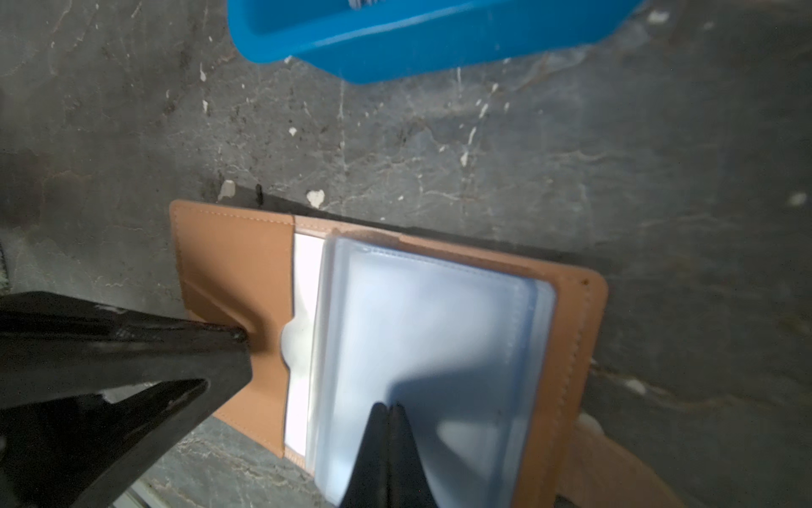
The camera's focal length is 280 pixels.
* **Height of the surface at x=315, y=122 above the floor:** 0 cm.
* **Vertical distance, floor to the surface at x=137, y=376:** 5 cm.
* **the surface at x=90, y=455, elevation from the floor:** 6 cm.
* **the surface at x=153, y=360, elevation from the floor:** 4 cm.
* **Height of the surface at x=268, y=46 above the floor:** 4 cm.
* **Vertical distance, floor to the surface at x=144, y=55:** 0 cm.
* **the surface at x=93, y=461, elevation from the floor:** 6 cm.
